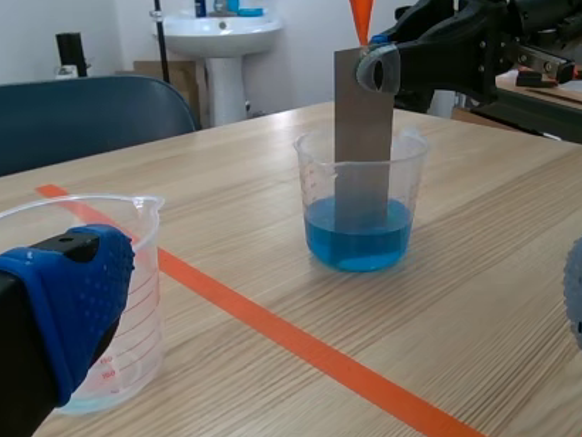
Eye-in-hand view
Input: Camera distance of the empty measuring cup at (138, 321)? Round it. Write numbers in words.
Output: twenty-five centimetres
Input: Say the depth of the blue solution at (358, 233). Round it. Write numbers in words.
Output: thirty-eight centimetres
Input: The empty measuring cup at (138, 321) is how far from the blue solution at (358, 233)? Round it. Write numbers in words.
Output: seventeen centimetres
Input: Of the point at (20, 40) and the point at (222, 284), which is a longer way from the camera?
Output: the point at (20, 40)
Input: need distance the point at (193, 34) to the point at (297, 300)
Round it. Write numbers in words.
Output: one hundred ninety-eight centimetres
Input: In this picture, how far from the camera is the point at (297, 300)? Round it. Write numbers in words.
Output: thirty-six centimetres
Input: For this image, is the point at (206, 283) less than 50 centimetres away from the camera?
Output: yes
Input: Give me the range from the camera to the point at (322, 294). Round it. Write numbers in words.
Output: thirty-seven centimetres
